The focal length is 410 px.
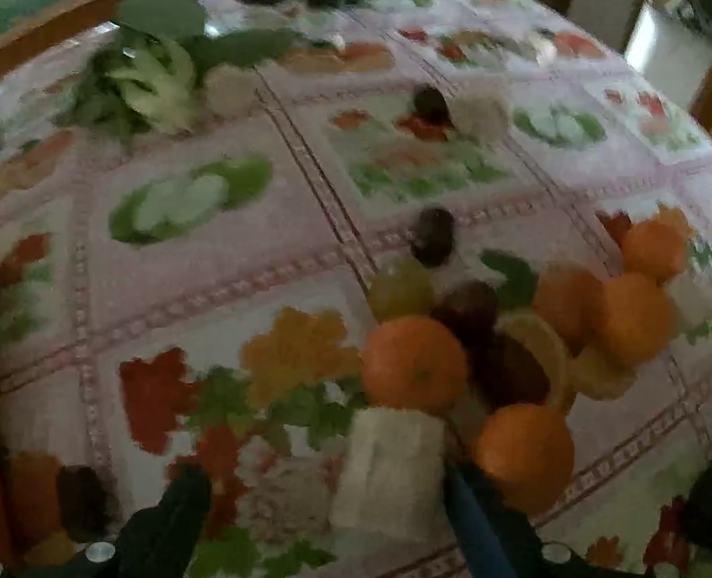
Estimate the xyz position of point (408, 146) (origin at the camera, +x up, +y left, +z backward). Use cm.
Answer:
(7.8, -2.9, -21.4)

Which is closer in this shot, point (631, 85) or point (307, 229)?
point (307, 229)

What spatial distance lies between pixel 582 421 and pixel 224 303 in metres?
0.146

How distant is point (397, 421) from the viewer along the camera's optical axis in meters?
0.109

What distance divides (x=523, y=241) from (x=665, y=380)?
0.094 meters

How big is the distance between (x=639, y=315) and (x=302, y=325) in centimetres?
13.1

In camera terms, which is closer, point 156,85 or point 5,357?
point 5,357

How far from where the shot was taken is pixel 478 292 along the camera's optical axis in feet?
0.435

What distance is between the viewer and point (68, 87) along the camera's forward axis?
0.912 ft

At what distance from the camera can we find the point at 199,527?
0.283ft

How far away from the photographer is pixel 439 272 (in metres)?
0.168

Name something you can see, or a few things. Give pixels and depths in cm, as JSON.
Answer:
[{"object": "white block", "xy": [391, 476], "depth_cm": 10.0}]

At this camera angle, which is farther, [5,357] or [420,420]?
[5,357]

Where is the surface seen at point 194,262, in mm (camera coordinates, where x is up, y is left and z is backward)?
(13, 68, -166)

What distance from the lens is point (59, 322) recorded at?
0.148m

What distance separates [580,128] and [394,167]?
0.514 feet

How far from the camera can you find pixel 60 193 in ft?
0.640

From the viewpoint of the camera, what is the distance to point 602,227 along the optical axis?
0.194 m
